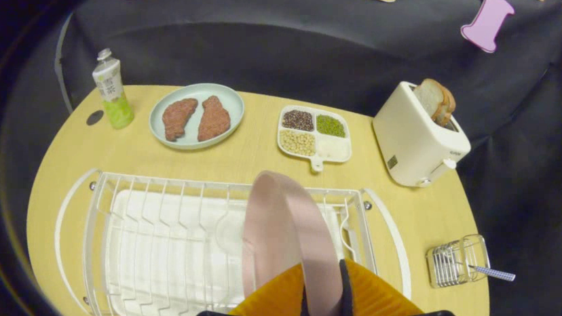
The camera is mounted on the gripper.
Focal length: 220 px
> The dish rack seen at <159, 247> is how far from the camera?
About 266 mm.
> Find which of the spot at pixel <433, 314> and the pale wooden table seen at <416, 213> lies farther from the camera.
It would be the pale wooden table seen at <416, 213>.
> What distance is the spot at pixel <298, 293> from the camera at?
The depth is 89 mm.
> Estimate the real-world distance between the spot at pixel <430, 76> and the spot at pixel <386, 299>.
It's about 691 mm.
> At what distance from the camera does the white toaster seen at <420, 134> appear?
328 mm.
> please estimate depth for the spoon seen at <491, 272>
I'd say 176 mm.
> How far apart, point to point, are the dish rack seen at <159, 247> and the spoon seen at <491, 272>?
Best guess: 542 mm.
